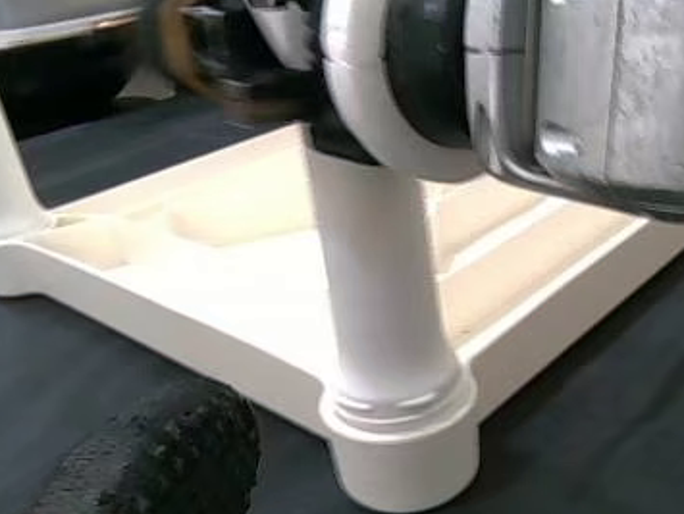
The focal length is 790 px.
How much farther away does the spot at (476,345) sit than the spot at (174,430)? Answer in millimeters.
207 mm

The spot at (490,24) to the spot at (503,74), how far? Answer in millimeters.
9 mm

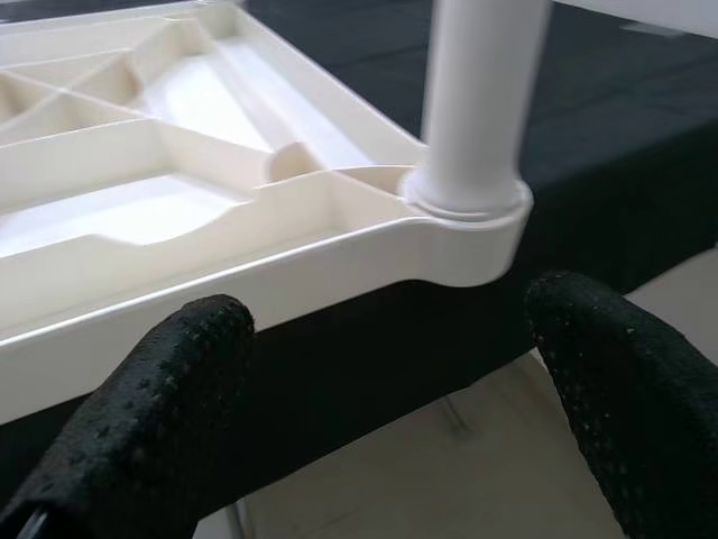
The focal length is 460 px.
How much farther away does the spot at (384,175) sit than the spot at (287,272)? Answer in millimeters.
51 mm

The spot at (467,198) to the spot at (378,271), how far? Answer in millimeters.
50 mm

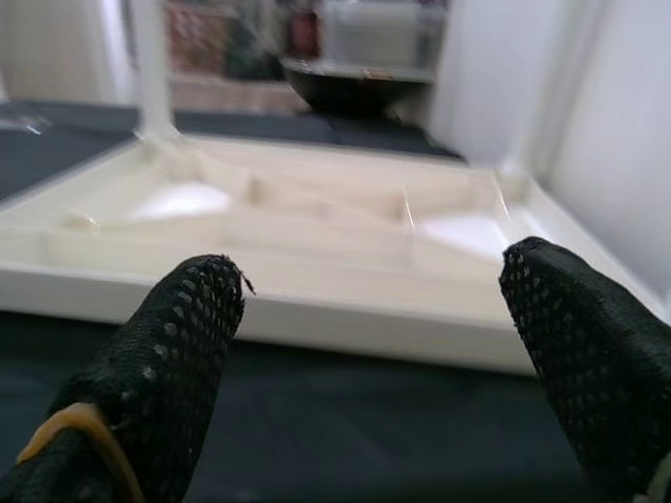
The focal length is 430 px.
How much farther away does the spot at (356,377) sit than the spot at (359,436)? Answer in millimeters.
32 mm

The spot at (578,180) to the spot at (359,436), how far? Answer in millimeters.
388 mm

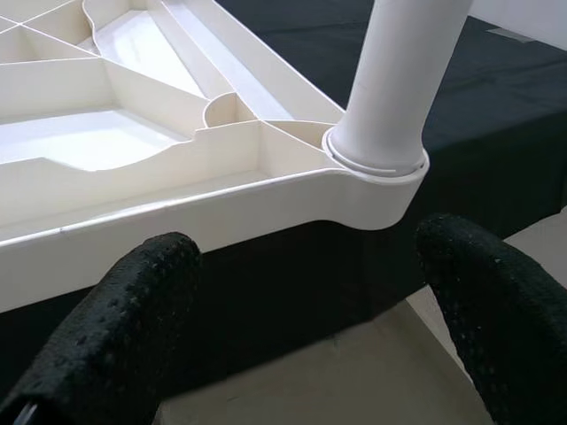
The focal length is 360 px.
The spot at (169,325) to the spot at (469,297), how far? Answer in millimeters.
65 mm

